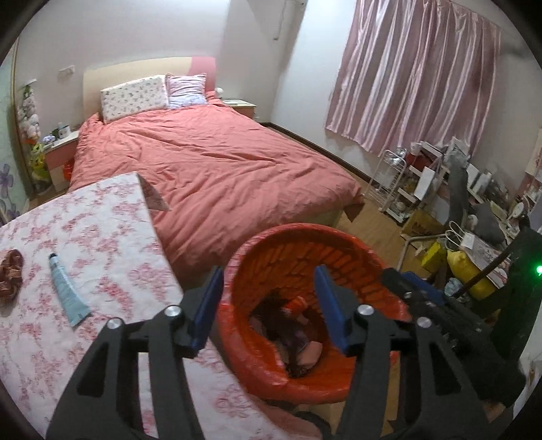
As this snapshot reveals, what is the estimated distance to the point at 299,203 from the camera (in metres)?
0.83

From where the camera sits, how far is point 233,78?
2.12m

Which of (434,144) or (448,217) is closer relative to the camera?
(448,217)

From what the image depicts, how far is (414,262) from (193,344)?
173.2 centimetres

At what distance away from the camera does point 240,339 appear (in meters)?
0.19

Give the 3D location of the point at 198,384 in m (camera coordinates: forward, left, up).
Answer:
(0.138, 0.065, -0.150)

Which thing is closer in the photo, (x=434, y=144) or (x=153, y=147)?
(x=153, y=147)

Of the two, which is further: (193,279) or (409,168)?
(409,168)

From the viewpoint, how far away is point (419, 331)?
58 millimetres

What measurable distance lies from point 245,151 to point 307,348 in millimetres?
995

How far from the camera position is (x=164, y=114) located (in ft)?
4.79

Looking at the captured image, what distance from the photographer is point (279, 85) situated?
8.529 feet

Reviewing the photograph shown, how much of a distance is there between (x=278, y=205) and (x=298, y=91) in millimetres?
2404

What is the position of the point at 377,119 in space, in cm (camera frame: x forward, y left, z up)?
(178.2, -111.7, 105.3)

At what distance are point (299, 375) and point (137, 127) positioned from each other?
5.517 feet

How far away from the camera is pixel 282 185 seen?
0.88 meters

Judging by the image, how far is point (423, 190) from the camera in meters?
1.31
